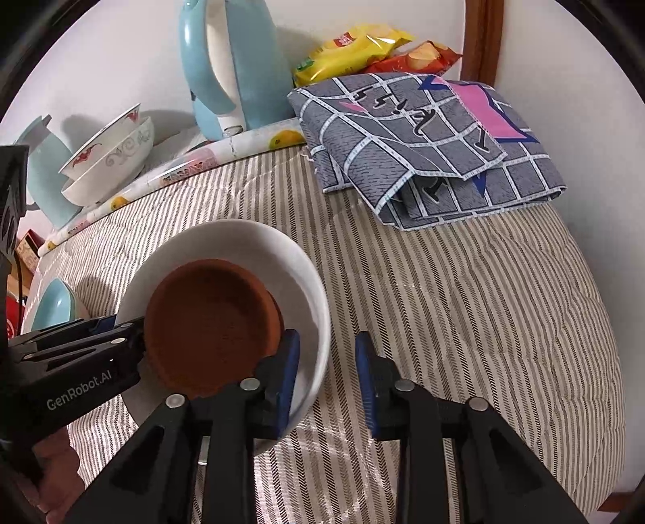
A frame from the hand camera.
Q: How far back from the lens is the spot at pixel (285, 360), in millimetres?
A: 91 mm from the camera.
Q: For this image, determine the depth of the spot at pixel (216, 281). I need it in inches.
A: 4.6 in, roughly.
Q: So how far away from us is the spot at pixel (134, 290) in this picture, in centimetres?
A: The camera is 11.2 cm from the spot at pixel (134, 290).
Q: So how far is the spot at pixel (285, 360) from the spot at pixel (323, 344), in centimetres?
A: The distance is about 1.6 cm.
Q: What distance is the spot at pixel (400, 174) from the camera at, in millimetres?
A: Maybe 137 mm.
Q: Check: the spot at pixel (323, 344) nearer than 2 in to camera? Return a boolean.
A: False
